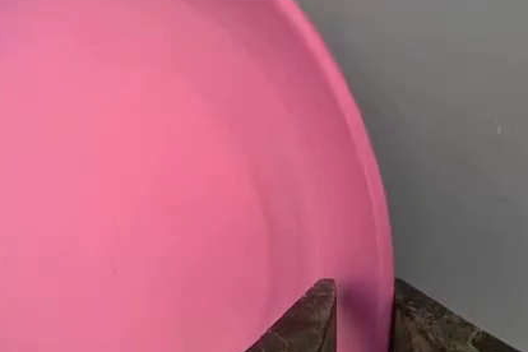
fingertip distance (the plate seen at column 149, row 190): 6.9 cm.
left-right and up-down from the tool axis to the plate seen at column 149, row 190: 6.2 cm to the left; 2.4 cm up.
